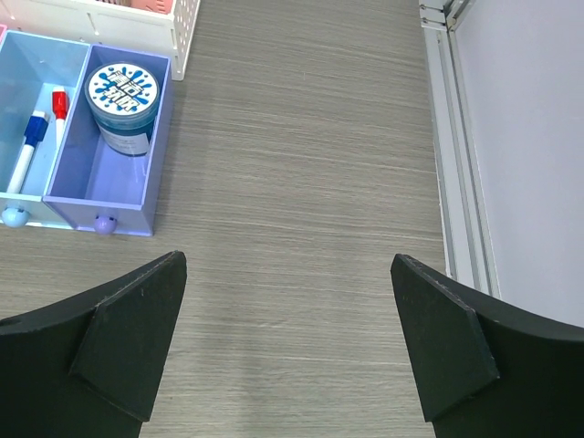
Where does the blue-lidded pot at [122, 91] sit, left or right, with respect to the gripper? left
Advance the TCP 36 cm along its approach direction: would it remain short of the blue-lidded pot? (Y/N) N
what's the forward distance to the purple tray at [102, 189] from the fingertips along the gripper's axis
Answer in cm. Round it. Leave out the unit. 17
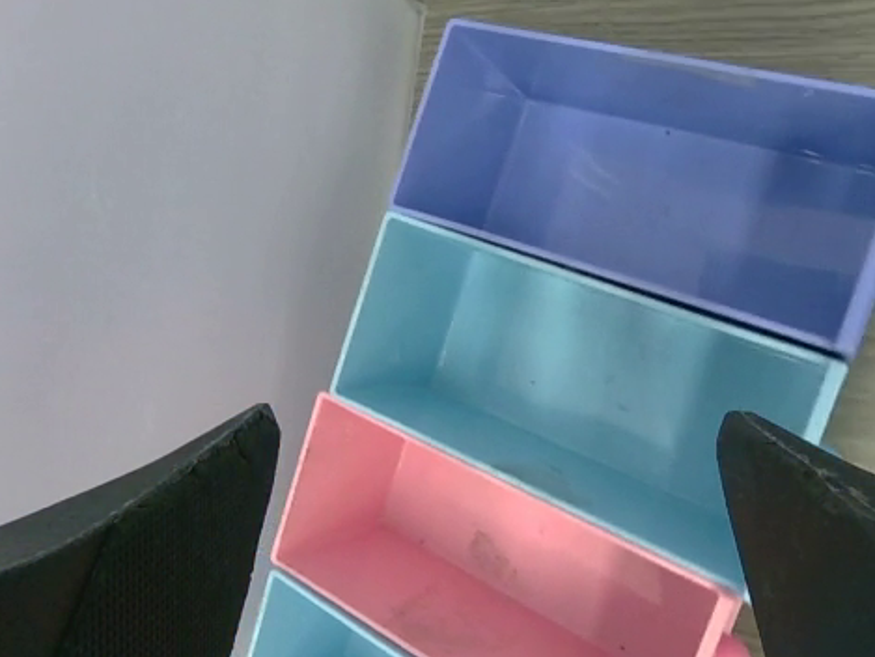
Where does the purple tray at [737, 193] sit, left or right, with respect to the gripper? right
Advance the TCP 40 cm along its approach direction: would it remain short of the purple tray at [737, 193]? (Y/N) N
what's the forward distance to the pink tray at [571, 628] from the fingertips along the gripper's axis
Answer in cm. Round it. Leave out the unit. 2
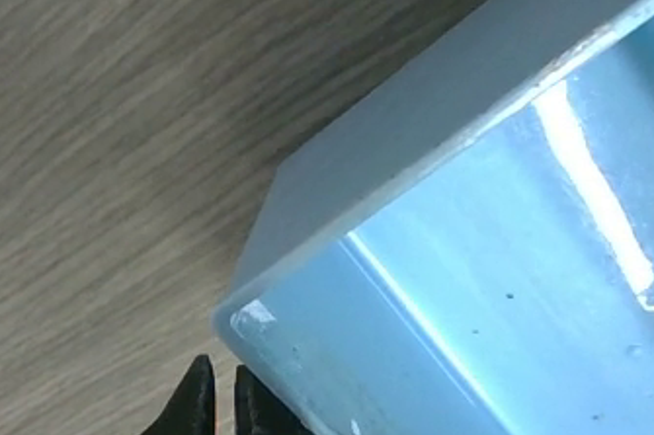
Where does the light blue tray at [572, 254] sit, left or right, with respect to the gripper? right
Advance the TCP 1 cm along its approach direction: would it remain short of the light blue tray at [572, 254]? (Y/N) Y
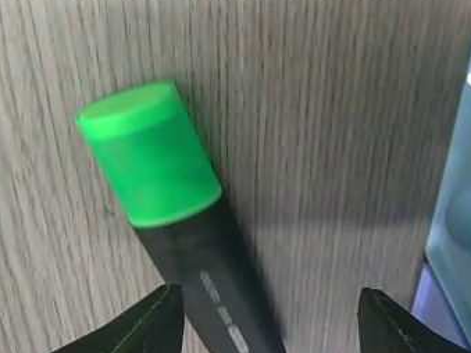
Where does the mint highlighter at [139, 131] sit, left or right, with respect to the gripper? left
